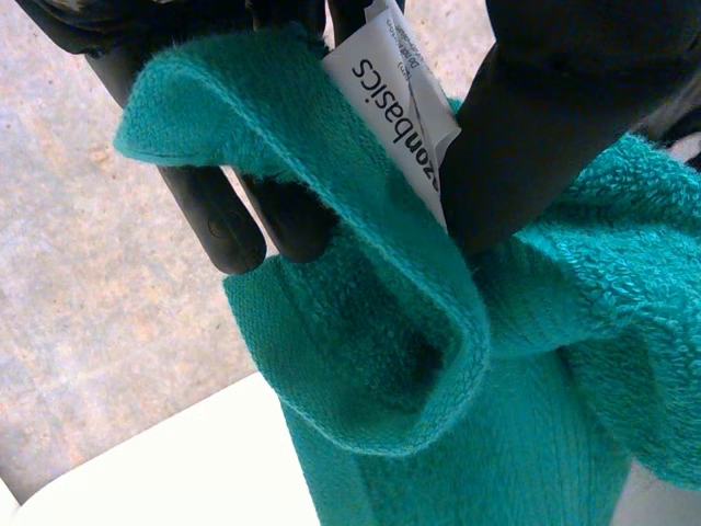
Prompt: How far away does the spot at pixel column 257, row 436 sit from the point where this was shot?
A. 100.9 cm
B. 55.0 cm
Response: B.

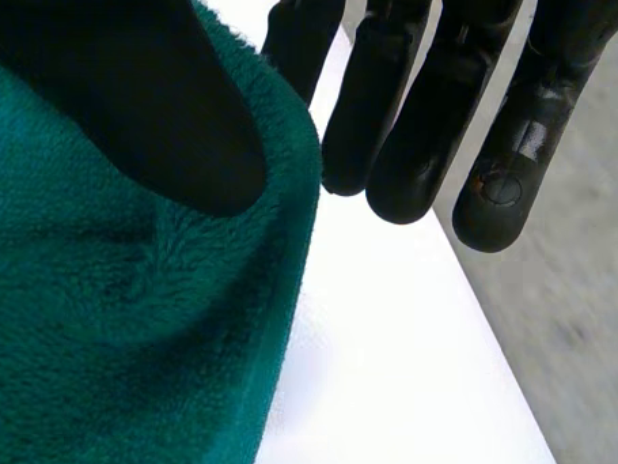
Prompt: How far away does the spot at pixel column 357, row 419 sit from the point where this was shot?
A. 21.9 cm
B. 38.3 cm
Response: B.

